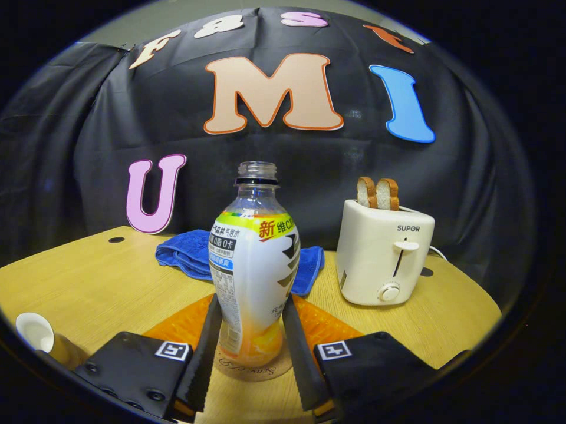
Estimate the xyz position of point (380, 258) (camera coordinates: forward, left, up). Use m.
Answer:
(0.209, -0.126, -0.065)

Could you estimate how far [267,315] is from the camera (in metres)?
0.096

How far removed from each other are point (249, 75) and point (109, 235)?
29.27 inches

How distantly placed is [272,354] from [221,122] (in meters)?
0.546

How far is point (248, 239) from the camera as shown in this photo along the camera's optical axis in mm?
86

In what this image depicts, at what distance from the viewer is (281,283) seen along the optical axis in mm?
95

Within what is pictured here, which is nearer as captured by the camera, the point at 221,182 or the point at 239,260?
the point at 239,260

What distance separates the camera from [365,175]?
412 mm

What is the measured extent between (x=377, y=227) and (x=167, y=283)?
0.338 m

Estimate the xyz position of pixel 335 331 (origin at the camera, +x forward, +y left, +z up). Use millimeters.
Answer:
(82, -32, -74)

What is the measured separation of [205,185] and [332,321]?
1.609 feet

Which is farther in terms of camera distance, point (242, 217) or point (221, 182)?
point (221, 182)

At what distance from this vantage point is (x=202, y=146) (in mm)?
463

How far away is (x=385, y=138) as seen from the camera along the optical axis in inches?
14.90

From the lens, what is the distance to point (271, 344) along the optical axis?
0.107 m

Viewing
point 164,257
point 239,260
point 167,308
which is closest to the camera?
point 239,260

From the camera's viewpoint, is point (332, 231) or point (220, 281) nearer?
point (220, 281)

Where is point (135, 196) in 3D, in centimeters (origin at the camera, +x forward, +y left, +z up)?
(49.6, 50.3, 6.5)

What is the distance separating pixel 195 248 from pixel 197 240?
0.046 meters

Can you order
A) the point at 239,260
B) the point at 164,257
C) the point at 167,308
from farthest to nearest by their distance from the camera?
1. the point at 164,257
2. the point at 167,308
3. the point at 239,260

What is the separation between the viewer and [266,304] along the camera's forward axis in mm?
93

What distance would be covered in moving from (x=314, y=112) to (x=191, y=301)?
50.9 centimetres

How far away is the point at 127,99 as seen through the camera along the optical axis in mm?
437
